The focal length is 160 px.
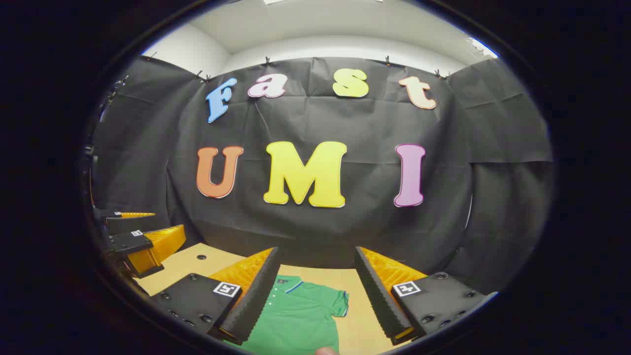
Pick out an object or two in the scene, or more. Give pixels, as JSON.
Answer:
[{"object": "shirt", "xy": [295, 318]}]

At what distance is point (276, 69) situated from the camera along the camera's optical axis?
739 mm

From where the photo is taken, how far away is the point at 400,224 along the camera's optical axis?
2.011 ft

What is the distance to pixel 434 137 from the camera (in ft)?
2.00

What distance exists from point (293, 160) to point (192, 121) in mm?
775

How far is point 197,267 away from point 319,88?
3.779 feet

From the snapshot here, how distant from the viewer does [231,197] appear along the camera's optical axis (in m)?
0.67

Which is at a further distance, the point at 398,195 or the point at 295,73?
the point at 295,73

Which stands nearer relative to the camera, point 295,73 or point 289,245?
point 289,245

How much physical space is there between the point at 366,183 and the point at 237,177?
1.909ft

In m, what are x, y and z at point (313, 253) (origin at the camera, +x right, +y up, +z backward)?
(-0.013, -0.368, -0.645)

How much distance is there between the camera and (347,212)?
0.63 m

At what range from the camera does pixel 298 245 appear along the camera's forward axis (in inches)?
25.45

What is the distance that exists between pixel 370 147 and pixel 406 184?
0.796 feet

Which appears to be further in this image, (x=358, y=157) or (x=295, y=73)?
(x=295, y=73)

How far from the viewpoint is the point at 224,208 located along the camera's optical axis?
66.7 centimetres

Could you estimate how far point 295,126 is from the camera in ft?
2.26

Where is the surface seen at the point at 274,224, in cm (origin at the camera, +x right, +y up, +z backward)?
(-18.3, -21.3, -65.3)
